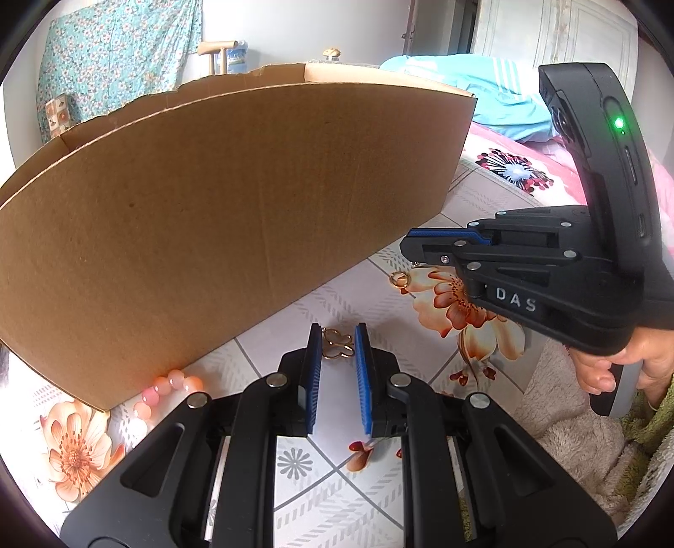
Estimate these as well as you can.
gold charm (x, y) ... (337,345)
